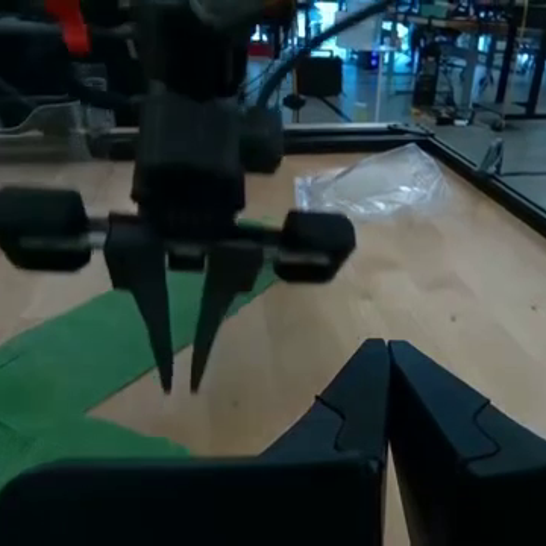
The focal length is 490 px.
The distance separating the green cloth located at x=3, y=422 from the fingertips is 25.2 centimetres.
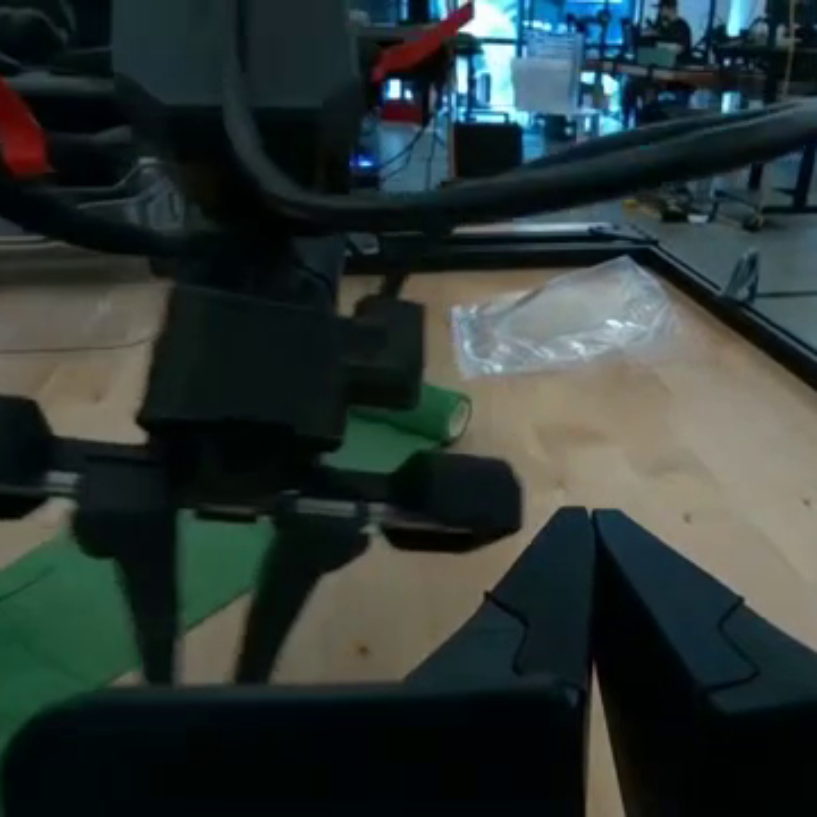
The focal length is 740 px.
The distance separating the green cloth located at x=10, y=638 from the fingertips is 27.6 centimetres.
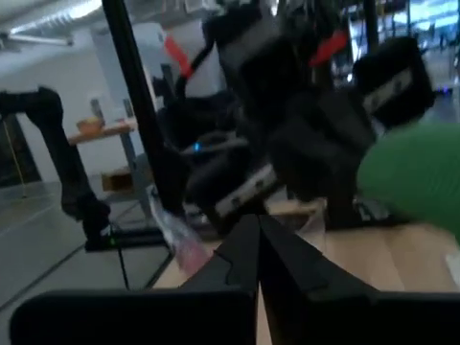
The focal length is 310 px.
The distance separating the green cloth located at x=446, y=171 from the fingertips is 7.3 centimetres.
